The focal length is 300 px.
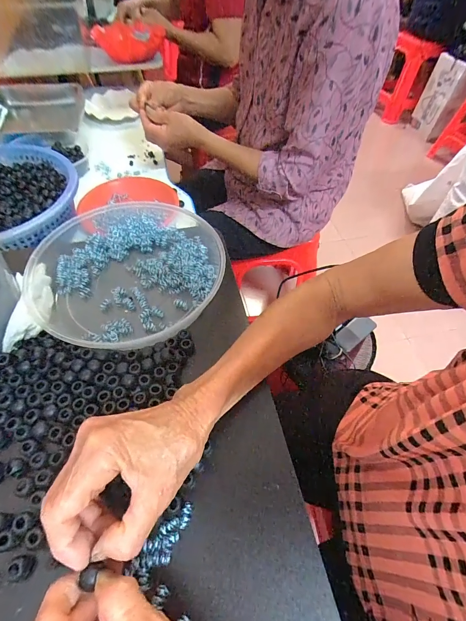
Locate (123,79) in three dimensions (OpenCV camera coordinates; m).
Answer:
(-0.352, -0.746, 0.973)

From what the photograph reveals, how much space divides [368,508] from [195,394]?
23.3 cm

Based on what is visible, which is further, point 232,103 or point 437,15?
point 437,15

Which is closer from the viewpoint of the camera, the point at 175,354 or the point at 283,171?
the point at 175,354

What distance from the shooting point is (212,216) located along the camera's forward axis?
0.746 metres

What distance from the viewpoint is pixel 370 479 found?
32.8 cm

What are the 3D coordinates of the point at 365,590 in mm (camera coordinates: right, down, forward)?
(135, 285, 307)

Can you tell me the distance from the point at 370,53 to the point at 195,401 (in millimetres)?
547

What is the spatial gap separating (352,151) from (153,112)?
44.1cm

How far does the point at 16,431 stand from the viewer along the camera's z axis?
0.277 meters

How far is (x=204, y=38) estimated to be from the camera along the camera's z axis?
3.612 ft

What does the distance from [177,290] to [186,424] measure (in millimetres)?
196

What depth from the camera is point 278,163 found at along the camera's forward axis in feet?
2.003

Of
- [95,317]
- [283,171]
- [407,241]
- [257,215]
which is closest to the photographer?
[407,241]

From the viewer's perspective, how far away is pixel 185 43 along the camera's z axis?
47.28 inches

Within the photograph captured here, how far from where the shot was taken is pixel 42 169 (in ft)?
1.935

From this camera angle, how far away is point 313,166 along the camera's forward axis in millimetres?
589

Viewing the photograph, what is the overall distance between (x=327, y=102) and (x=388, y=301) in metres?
0.380

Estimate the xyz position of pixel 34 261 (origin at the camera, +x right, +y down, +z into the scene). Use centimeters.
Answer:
(-23.8, -5.9, 36.2)

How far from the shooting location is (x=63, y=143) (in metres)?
0.776

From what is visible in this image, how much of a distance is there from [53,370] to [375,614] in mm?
400

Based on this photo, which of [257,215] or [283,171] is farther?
[257,215]

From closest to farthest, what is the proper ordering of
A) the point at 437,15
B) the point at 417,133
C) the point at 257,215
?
1. the point at 257,215
2. the point at 437,15
3. the point at 417,133
